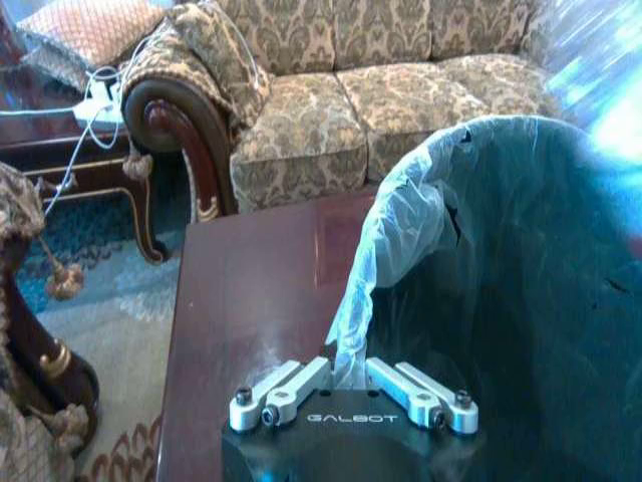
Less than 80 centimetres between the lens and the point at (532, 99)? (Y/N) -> N.
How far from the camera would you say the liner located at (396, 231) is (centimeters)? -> 18.6 centimetres.
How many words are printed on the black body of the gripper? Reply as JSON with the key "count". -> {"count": 1}
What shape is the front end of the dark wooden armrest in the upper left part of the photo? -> It is a rounded, scroll-like curve.
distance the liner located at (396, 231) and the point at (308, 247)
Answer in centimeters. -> 57.2 centimetres.
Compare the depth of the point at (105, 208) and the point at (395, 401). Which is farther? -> The point at (105, 208).
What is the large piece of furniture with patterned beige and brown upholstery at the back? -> A sofa
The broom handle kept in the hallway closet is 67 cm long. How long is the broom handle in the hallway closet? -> 67 cm
